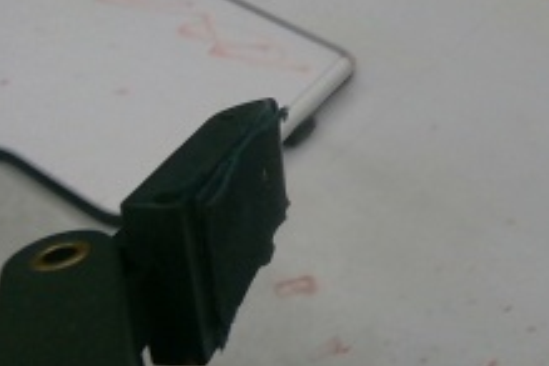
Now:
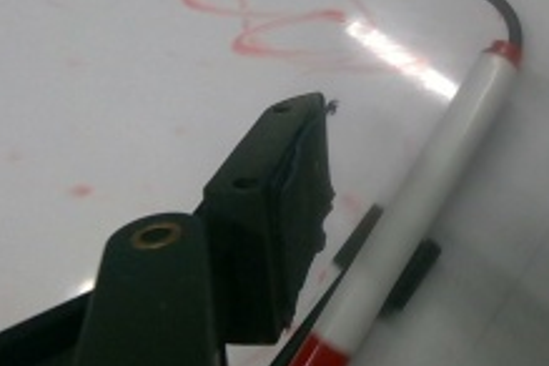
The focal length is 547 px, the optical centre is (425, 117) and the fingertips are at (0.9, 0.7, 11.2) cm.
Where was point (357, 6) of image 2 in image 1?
[276, 46]
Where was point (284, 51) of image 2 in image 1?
[240, 57]
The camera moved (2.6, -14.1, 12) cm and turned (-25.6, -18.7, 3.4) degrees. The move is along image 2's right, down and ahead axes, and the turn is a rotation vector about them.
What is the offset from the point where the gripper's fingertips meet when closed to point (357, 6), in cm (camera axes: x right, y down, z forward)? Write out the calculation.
In image 1: (276, 46)
Lens distortion: small
Corrected for the turn = (276, 46) rotated by (25.6, 18.7, -3.4) degrees = (439, -226)
Parallax in y = -226 - 6 = -232 px
Pixels from centre = -226 - 117 = -343 px
Depth = (focal length · move down - pixels from centre · move ahead) / parallax = (547 · (-14.1) - (-343) · 12) / (-232) = (-7712.7 - (-4116)) / (-232) = -3596.7 / (-232) = 15.5 cm
Right of the camera = (x - centre x) · depth / focal length = (357 - 425) · 15.5 / 547 = -1.9 cm
Down from the camera = (y - centre y) · depth / focal length = (6 - 117) · 15.5 / 547 = -3.1 cm
Offset = (right, down, depth) - fingertips = (-1.9, -3.1, 15.5) - (0.9, 0.7, 11.2) = (-2.8, -3.8, 4.3) cm
Between the fingers? no
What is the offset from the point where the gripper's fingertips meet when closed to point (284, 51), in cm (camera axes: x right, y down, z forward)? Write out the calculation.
In image 1: (240, 57)
Lens distortion: small
Corrected for the turn = (240, 57) rotated by (25.6, 18.7, -3.4) degrees = (403, -204)
Parallax in y = -204 - 51 = -255 px
Pixels from centre = -204 - 117 = -321 px
Depth = (focal length · move down - pixels from centre · move ahead) / parallax = (547 · (-14.1) - (-321) · 12) / (-255) = (-7712.7 - (-3852)) / (-255) = -3860.7 / (-255) = 15.1 cm
Right of the camera = (x - centre x) · depth / focal length = (284 - 425) · 15.1 / 547 = -3.9 cm
Down from the camera = (y - centre y) · depth / focal length = (51 - 117) · 15.1 / 547 = -1.8 cm
Offset = (right, down, depth) - fingertips = (-3.9, -1.8, 15.1) - (0.9, 0.7, 11.2) = (-4.8, -2.5, 3.9) cm
Between the fingers? no
